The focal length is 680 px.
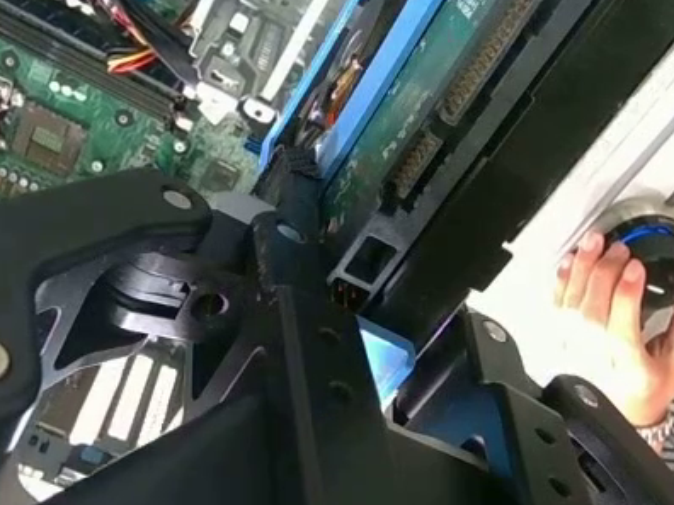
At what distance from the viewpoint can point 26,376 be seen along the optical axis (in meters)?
0.066

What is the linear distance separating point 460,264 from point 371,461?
0.176ft

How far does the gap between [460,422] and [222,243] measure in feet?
0.162

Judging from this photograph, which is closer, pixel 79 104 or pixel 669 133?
pixel 79 104

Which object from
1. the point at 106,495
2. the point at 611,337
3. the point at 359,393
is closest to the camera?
the point at 106,495

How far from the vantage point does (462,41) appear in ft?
0.359

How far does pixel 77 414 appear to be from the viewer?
438mm

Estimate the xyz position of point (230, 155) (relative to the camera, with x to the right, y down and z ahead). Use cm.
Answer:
(-6.9, -6.3, 43.8)

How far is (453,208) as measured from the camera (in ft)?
0.376

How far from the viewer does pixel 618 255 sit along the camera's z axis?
453mm

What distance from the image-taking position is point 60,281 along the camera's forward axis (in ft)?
0.276

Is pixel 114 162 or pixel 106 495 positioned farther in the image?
pixel 114 162

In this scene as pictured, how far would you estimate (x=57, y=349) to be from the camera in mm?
94

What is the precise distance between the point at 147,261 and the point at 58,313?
0.69 inches

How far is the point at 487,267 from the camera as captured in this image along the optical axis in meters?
0.119

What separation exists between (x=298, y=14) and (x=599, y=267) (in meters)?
0.289

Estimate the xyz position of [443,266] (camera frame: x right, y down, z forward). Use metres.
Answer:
(0.019, 0.002, 0.120)

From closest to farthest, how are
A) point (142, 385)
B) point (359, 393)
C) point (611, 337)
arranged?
point (359, 393) → point (611, 337) → point (142, 385)

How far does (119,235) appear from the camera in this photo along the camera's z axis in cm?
9.3

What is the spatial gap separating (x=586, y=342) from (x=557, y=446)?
1.317 feet

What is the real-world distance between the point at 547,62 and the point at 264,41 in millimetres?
184

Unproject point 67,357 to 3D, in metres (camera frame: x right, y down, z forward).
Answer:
(-0.040, 0.016, 0.100)
